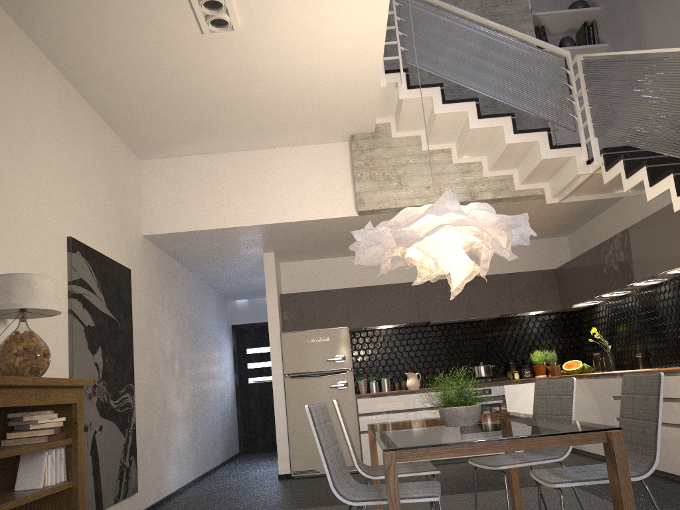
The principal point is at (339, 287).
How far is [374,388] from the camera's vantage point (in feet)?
24.6

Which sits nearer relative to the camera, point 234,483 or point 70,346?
point 70,346

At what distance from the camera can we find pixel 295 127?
5.80 m

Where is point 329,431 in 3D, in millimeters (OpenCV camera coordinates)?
(-57, 752, 3071)

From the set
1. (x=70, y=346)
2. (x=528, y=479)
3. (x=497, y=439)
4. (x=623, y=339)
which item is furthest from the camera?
(x=623, y=339)

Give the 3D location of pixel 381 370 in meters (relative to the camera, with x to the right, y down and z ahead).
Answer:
(0.54, 1.08, 7.69)

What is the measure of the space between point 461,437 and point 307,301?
4.98 metres

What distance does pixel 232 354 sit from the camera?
34.5ft

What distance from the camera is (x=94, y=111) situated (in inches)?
201

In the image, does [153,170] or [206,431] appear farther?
[206,431]

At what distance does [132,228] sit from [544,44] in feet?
13.8

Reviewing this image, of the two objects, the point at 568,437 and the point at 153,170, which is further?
the point at 153,170

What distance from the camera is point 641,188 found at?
585 centimetres

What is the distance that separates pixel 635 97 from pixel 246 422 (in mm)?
8187

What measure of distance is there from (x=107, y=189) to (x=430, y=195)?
10.1 ft

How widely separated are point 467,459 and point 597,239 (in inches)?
121

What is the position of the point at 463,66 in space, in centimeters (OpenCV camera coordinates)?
(109, -196, 522)

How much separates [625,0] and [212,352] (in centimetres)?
683

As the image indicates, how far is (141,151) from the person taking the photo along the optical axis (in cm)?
600

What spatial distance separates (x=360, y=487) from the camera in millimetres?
3060

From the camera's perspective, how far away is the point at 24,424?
316cm

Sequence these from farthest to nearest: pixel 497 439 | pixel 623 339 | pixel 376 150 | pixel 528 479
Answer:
pixel 623 339 → pixel 376 150 → pixel 528 479 → pixel 497 439

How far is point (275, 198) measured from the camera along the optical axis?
242 inches
